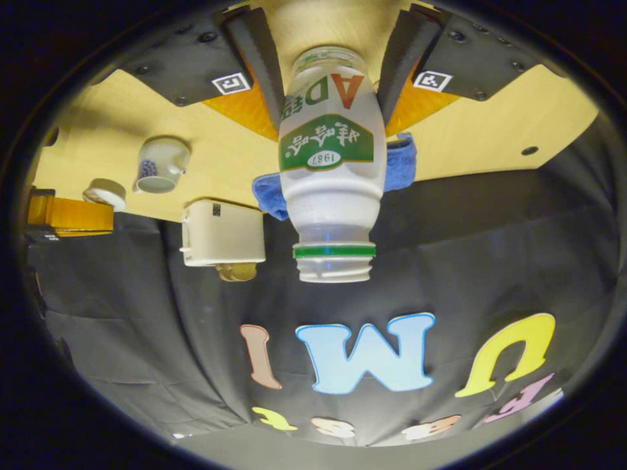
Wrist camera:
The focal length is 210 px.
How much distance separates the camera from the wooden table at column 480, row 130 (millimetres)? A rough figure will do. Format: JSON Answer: {"estimate_mm": 240}
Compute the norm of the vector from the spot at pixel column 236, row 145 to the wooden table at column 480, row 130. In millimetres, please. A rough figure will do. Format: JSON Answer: {"estimate_mm": 419}
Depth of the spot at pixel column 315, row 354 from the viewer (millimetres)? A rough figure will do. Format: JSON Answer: {"estimate_mm": 517}
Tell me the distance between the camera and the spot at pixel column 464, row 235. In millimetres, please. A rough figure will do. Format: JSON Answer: {"estimate_mm": 422}
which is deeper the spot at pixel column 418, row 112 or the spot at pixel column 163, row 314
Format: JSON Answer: {"estimate": "spot at pixel column 163, row 314"}
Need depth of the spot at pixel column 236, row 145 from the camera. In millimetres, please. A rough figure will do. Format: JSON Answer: {"estimate_mm": 286}
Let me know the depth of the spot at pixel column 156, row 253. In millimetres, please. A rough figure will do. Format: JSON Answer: {"estimate_mm": 641}
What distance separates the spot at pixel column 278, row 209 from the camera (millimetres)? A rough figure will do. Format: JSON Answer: {"estimate_mm": 492}
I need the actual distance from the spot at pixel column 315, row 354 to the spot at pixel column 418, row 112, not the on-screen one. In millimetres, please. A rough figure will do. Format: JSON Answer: {"estimate_mm": 635}
